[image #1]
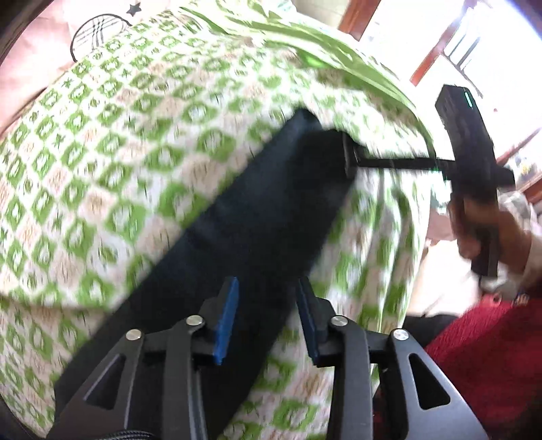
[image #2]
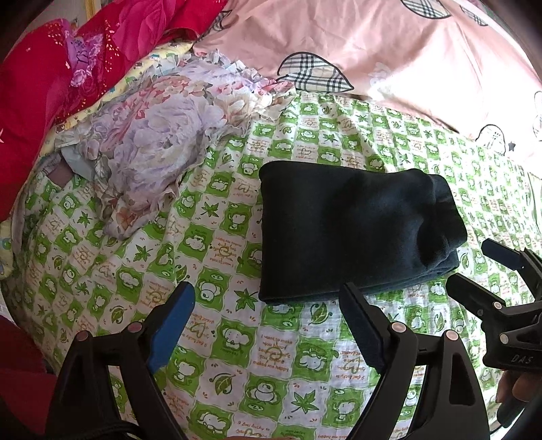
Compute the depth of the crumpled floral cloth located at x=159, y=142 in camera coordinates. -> 263 millimeters
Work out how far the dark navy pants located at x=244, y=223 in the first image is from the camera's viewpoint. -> 191 millimeters
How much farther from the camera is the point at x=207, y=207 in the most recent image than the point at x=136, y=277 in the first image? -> 117 millimeters
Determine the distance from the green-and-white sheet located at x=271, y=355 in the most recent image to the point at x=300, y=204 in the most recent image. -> 150 millimeters
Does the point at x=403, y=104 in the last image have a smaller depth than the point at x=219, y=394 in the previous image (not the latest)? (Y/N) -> N
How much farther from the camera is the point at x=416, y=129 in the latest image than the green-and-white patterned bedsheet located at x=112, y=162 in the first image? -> 135 millimeters
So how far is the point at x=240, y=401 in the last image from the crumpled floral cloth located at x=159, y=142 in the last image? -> 341 millimeters
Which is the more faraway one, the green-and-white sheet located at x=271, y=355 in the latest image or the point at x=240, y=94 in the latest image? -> the point at x=240, y=94 in the latest image
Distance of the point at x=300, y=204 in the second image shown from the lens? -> 201 millimeters
